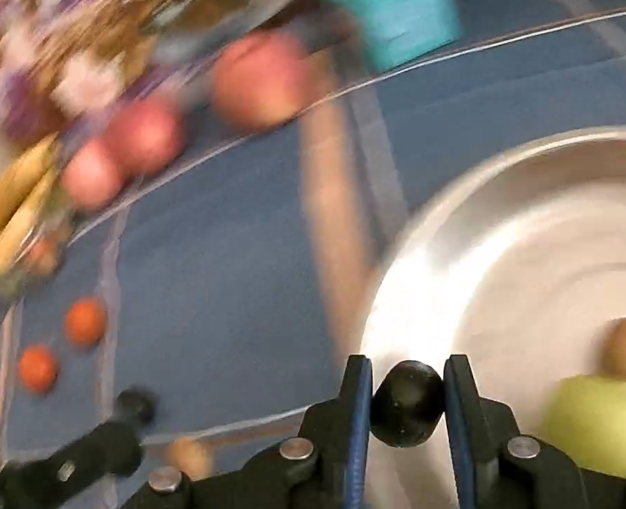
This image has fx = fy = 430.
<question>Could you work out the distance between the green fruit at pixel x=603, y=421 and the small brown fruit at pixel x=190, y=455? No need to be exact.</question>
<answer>Approximately 20cm.</answer>
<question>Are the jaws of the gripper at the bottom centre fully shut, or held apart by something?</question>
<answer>The jaws are held apart, closed around a dark object.</answer>
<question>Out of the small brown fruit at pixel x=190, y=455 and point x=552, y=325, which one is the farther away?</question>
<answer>My answer is the small brown fruit at pixel x=190, y=455.</answer>
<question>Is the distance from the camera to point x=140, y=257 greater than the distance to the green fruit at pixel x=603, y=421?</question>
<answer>Yes</answer>
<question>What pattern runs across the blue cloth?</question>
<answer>The blue cloth has pale and tan stripes crossing it.</answer>
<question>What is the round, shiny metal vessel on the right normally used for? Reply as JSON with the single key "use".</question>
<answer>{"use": "holding or preparing food"}</answer>
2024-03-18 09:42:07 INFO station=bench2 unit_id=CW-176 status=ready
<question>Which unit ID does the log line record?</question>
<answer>The log line records the unit ID CW-176.</answer>
